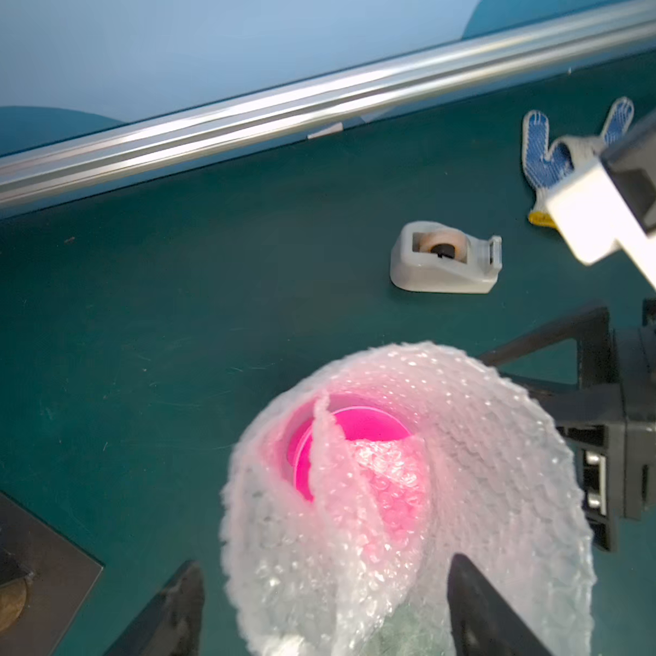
Operator: Estimate how much forward motion is left before the fingertips draw even with the beige tape dispenser @ (444, 258). Measure in centimeters. A rough figure will do. Return JSON.
Robot: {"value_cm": 32}
Operator: Where does the beige tape dispenser @ (444, 258) sit, left or right, with respect to the gripper? Return JSON.
Robot: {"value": "right"}
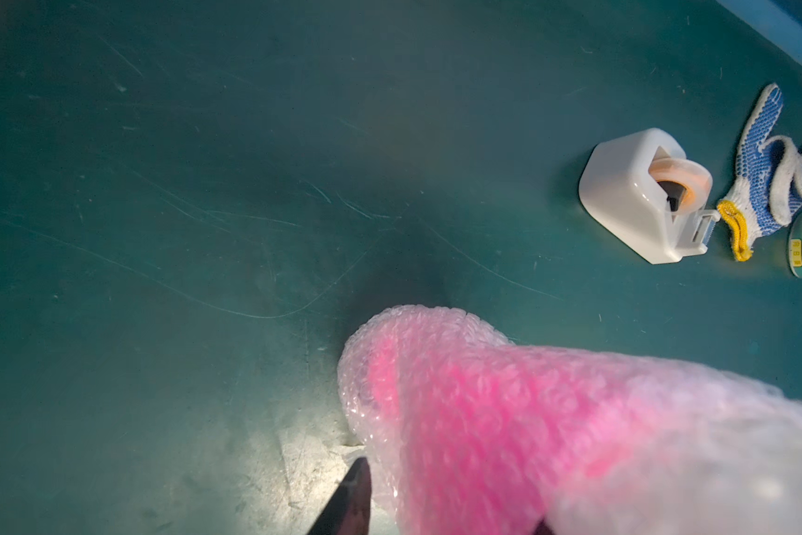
Operator: Estimate how much forward motion is left before the fingertips draw even with the knit glove @ (766, 174). Measure in centimeters. A rough figure will do. Return JSON.
Robot: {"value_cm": 27}
Operator: Where does the glossy white tape dispenser @ (636, 198) sit, left or right, with respect to the gripper? Return JSON.
Robot: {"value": "right"}
